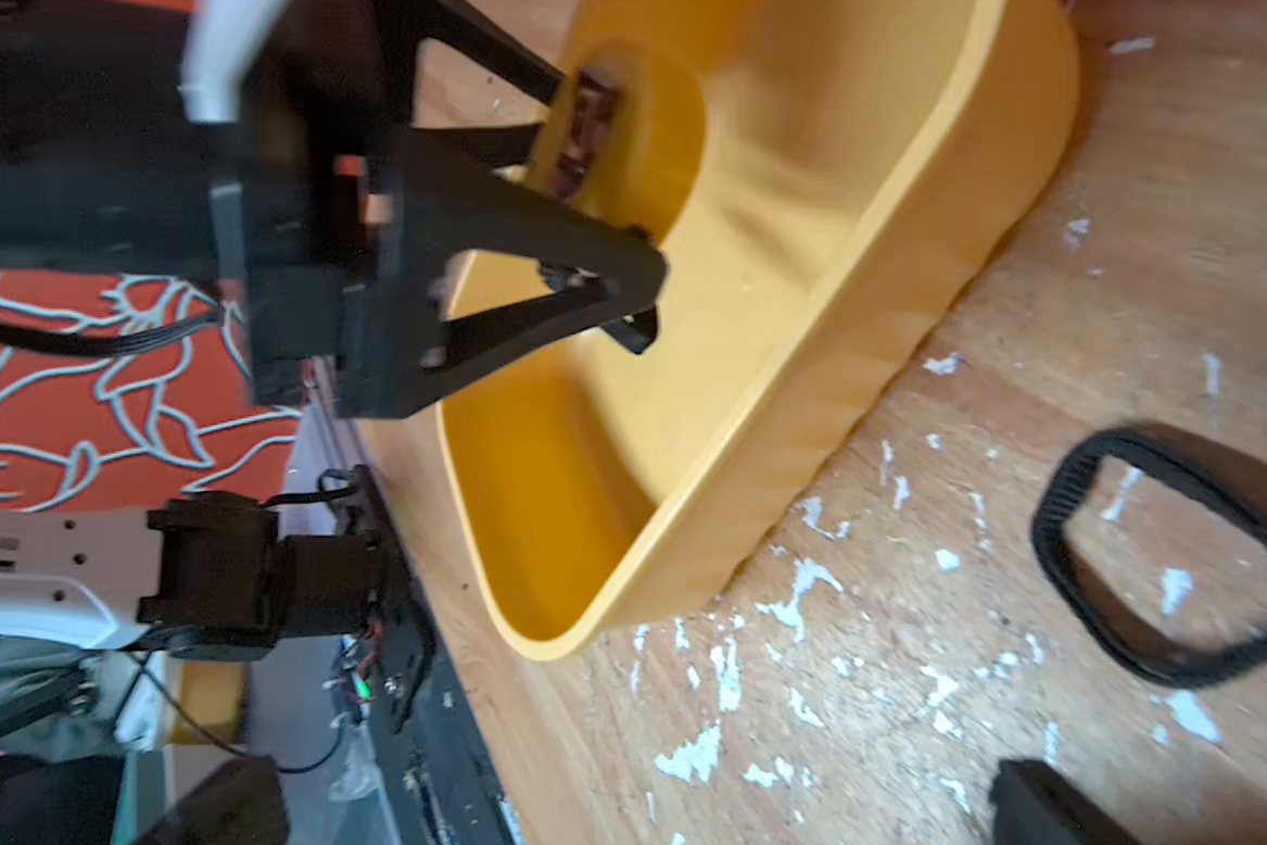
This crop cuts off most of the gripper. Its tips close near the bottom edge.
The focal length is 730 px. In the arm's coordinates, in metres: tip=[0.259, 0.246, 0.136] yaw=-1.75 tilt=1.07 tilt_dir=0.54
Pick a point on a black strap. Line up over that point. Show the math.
Black strap: at (1150, 656)
Spot straight below the gripper: (1058, 714)
Gap right in the picture ≈ 0.021 m
Gap up in the picture ≈ 0.013 m
Picture right, in the arm's axes = (cos(yaw), sin(yaw)) = (cos(-1.75), sin(-1.75)) = (-0.178, -0.984)
Picture up, in the arm's axes = (-sin(yaw), cos(yaw)) = (0.984, -0.178)
Move = gap right × picture right + gap up × picture up = 0.021 × (-0.178, -0.984) + 0.013 × (0.984, -0.178) = (0.009, -0.023) m
New position = tip + move = (0.259, 0.246) + (0.009, -0.023) = (0.268, 0.223) m
Distance to move = √(0.009² + (-0.023)²) = 0.025 m
Lined up to begin with (within 0.02 m)? 0.025 ≥ 0.02, so no
